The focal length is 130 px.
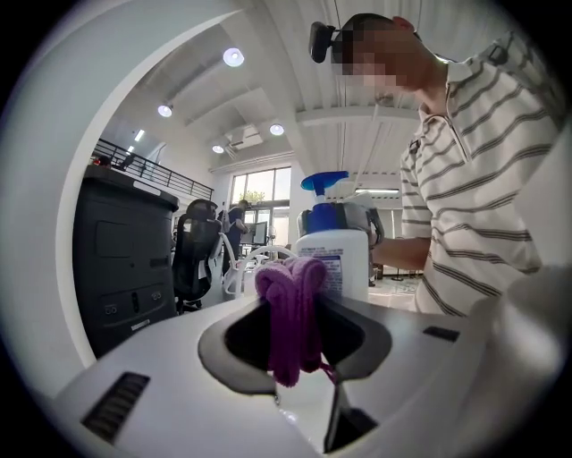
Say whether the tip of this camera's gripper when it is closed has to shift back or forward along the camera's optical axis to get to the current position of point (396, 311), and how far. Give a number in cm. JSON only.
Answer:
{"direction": "back", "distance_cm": 5.8}

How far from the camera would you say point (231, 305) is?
72mm

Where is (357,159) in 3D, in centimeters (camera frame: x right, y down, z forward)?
(146.9, -144.0, 248.4)

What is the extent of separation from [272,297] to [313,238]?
59 millimetres

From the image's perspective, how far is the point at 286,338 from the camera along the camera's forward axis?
75 mm

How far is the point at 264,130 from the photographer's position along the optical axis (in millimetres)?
4736

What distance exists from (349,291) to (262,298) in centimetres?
6.8

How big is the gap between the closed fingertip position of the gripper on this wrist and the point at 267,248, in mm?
274

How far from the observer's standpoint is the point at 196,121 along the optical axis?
3951 millimetres

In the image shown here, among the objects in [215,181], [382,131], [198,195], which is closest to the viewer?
[382,131]

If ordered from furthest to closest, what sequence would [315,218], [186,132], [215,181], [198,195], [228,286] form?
[215,181] → [198,195] → [186,132] → [228,286] → [315,218]

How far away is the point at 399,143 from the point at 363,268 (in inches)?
116.55

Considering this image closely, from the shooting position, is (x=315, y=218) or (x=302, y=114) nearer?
(x=315, y=218)

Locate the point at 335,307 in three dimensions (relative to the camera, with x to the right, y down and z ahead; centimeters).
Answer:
(2.8, 4.6, 7.0)

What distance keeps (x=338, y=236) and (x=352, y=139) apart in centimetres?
263.8

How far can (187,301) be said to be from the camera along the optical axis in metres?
1.102

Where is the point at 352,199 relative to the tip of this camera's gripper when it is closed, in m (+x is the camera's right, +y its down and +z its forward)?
(0.107, -0.105, 0.114)

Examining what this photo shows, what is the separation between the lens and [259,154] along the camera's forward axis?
517.3 cm

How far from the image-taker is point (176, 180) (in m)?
4.463

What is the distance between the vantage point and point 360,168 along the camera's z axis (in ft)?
8.665

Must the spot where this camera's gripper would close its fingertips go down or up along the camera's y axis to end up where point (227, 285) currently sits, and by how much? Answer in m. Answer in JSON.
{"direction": "down", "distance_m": 0.452}

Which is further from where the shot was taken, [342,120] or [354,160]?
[354,160]

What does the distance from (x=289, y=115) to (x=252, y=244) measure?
2.187 meters

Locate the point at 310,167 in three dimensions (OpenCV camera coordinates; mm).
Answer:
(443, -1189, 2513)

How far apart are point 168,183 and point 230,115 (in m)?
3.576

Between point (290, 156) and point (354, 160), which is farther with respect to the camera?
point (290, 156)

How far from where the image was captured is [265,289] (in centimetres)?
8.7
